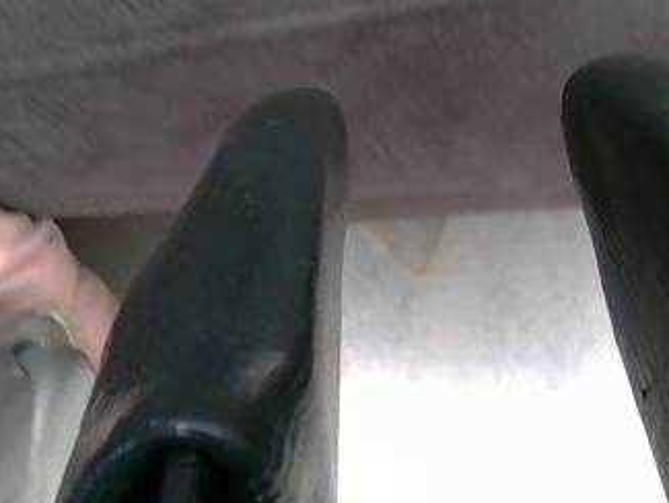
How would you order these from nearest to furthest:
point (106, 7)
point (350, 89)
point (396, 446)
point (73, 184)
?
point (106, 7) < point (350, 89) < point (73, 184) < point (396, 446)

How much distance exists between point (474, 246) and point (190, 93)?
14.75 inches

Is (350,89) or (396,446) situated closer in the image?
(350,89)

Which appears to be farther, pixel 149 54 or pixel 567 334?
pixel 567 334

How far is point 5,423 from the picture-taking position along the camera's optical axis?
0.702 ft

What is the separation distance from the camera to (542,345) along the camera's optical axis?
54.1cm

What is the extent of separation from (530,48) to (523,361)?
1.199ft

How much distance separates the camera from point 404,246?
0.559m

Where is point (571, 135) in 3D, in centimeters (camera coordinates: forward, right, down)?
(10.5, 3.0, -1.5)

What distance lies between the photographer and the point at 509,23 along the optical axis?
191 mm

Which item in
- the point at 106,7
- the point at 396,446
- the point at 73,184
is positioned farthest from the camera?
the point at 396,446

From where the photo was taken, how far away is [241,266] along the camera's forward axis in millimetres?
65

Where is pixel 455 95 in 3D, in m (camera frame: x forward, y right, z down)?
(0.218, 0.033, -0.042)

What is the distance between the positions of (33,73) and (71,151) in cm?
3.8

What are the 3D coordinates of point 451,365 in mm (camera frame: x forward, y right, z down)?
(537, 75, 71)

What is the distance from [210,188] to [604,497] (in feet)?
1.624

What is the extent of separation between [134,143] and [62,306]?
0.098 metres

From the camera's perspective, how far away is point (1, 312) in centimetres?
26.0

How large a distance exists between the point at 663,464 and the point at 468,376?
46.5cm

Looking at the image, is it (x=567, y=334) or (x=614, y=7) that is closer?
(x=614, y=7)

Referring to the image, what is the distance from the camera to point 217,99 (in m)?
0.214

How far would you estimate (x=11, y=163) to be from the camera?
0.238m

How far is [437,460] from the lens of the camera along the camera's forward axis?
52.0cm
